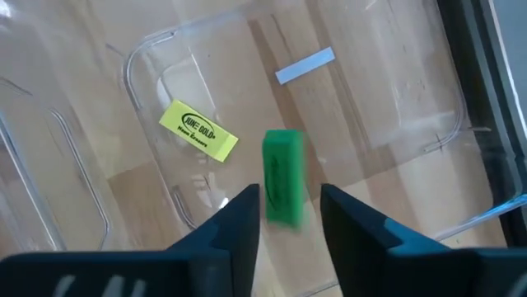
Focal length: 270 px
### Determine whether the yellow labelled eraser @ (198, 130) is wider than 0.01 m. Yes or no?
Yes.

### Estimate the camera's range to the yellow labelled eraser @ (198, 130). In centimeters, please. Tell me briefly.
From the lens, the yellow labelled eraser @ (198, 130) is about 18.1 cm away.

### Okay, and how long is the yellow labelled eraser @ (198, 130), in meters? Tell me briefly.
Judging from the image, the yellow labelled eraser @ (198, 130) is about 0.051 m long.

